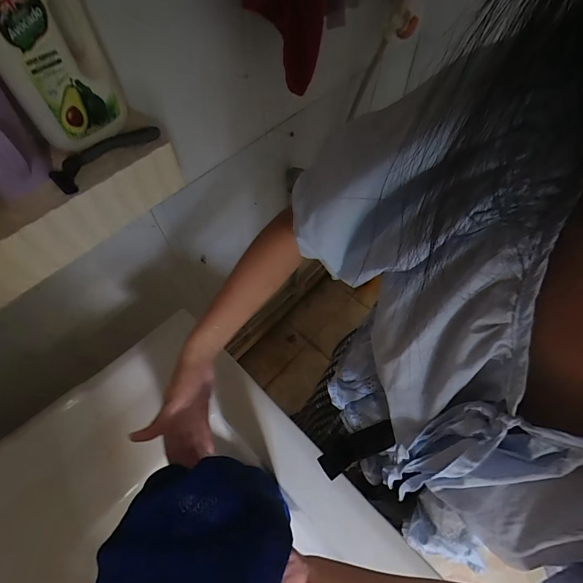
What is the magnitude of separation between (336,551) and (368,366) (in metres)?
0.273

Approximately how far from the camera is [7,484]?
47.6cm

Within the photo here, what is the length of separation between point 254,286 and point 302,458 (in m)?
0.276

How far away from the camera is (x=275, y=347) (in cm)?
135.6

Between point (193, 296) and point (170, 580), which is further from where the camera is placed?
point (193, 296)

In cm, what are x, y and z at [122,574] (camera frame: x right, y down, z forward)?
(-12.4, 20.7, 24.6)

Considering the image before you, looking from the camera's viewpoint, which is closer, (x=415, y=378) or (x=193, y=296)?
(x=415, y=378)

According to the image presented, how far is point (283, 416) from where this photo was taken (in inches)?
20.46

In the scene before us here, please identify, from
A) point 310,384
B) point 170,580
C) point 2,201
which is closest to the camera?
point 170,580

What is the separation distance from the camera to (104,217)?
43.3cm

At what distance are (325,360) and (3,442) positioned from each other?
3.382 feet

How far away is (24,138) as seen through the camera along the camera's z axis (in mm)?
360

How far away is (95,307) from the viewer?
65.5cm

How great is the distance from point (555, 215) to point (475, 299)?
0.206ft

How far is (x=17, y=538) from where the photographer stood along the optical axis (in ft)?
1.496

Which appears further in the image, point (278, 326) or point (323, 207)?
point (278, 326)

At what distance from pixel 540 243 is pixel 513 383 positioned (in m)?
0.081

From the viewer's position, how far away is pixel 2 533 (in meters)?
0.455

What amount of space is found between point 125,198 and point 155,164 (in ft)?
0.197

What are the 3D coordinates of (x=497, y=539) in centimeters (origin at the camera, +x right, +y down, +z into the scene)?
(13.0, 15.6, 21.2)

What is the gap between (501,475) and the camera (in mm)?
202

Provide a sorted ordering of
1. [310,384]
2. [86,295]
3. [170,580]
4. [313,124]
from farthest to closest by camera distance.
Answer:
[310,384], [313,124], [86,295], [170,580]

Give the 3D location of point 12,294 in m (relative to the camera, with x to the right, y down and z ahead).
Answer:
(-0.338, 0.004, 0.407)
